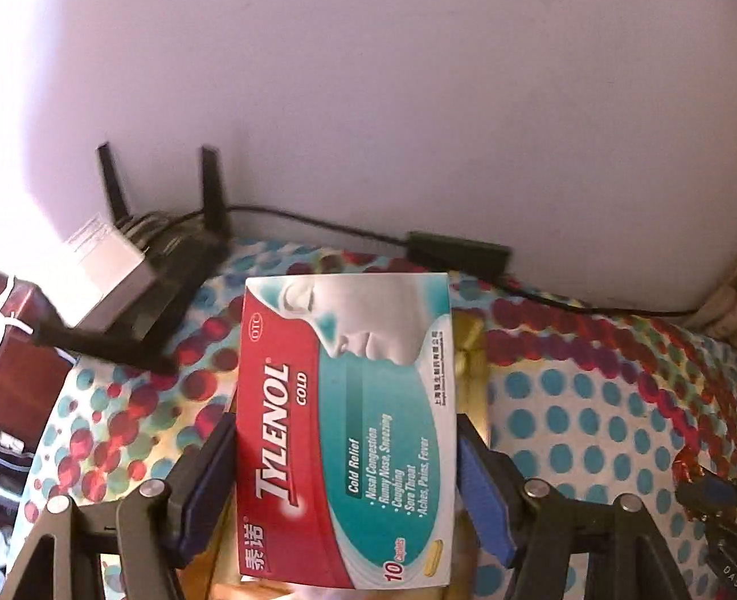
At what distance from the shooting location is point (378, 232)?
329 millimetres

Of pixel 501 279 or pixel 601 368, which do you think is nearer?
pixel 601 368

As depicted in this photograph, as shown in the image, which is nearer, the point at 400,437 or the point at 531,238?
the point at 400,437

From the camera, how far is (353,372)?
0.345 feet

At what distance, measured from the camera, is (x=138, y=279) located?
24.0 cm

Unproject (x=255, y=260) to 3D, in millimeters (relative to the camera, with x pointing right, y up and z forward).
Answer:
(-107, 39, 320)

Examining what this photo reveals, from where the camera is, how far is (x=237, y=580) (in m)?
0.159

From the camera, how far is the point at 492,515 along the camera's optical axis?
0.230 ft

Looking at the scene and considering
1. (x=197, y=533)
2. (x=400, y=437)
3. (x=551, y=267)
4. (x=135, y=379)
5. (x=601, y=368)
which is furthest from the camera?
(x=551, y=267)

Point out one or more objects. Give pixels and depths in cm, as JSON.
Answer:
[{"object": "Tylenol Cold box", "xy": [343, 431], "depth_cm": 9.8}, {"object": "small white box", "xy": [104, 266], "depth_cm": 23.4}, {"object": "black router", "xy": [178, 270], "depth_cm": 27.6}]

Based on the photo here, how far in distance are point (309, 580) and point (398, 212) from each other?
0.284 m

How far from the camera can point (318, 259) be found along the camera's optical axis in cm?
32.3

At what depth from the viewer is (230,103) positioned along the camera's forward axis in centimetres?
23.9

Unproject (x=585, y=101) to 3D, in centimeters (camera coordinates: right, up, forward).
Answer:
(15.8, 14.4, 18.6)

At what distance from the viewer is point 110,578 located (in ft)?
0.461

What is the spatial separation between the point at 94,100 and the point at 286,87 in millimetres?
214

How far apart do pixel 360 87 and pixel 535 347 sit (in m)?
0.253

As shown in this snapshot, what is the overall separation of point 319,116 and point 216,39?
0.108 meters
